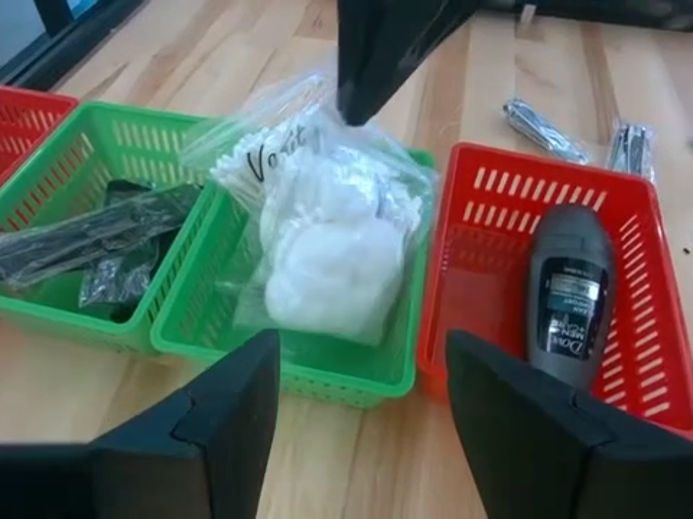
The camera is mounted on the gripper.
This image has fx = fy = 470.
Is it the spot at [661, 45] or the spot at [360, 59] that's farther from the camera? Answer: the spot at [661, 45]
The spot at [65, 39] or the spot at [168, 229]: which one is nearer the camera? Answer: the spot at [168, 229]
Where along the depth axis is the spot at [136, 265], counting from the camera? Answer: around 24.6cm
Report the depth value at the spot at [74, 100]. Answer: around 30.2cm
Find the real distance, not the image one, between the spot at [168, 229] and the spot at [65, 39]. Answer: around 30.1cm
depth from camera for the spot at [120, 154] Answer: around 31.9cm
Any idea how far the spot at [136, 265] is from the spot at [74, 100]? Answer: around 14.1cm
